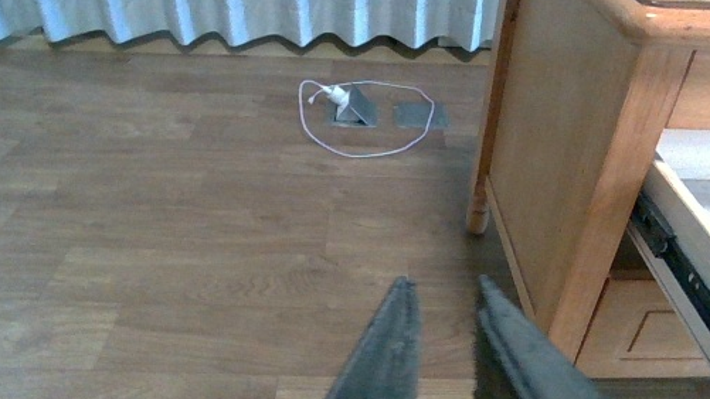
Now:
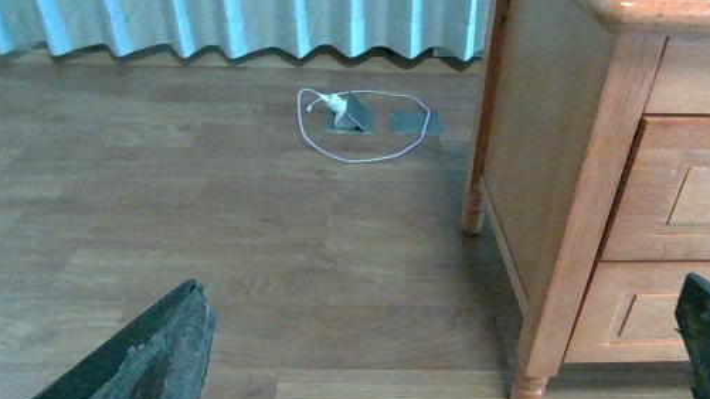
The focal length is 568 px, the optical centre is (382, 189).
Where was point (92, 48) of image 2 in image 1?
[90, 34]
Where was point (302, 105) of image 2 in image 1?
[304, 97]
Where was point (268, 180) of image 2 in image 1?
[268, 175]
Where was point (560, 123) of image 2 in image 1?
[574, 134]
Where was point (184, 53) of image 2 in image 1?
[184, 40]
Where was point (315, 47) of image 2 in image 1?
[317, 35]
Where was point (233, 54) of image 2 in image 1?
[233, 42]
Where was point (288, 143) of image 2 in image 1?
[289, 137]
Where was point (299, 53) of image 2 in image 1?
[301, 41]
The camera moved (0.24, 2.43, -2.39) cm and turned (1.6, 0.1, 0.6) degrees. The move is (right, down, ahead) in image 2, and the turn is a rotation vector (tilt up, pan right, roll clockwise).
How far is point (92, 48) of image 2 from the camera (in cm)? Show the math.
Same point in image 1: (90, 34)
Lens distortion: small
Corrected for the turn = (90, 34) rotated by (-1.6, -0.1, -0.6) degrees = (89, 54)
Shift in y = 54 - 48 = 6 px, too small to triangulate
Depth ~ 160.0 cm
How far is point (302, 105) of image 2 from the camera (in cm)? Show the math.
Same point in image 1: (304, 97)
Lens distortion: small
Corrected for the turn = (304, 97) rotated by (-1.6, -0.1, -0.6) degrees = (302, 114)
Shift in y = 114 - 105 = 9 px, too small to triangulate
Depth ~ 137.6 cm
